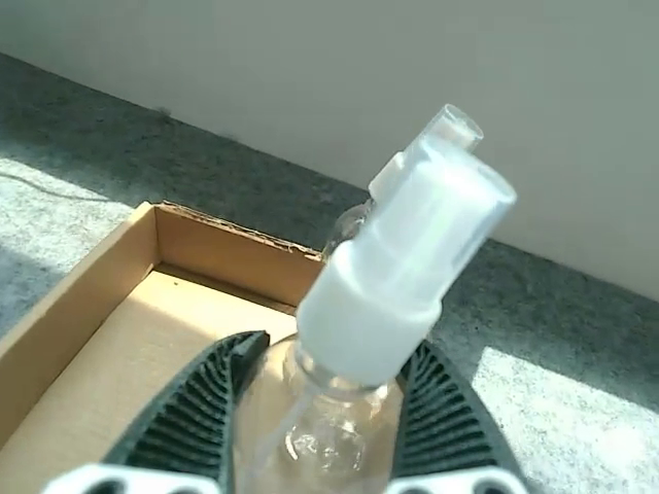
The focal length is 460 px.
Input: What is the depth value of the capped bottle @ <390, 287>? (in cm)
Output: Approx. 8.1 centimeters
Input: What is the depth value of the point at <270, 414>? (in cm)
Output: Approx. 9.3 centimeters
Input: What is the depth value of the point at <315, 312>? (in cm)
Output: Approx. 8.9 centimeters
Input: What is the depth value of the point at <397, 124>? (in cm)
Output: Approx. 34.0 centimeters
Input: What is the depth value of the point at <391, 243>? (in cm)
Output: Approx. 8.1 centimeters
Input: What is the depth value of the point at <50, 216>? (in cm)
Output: Approx. 27.5 centimeters
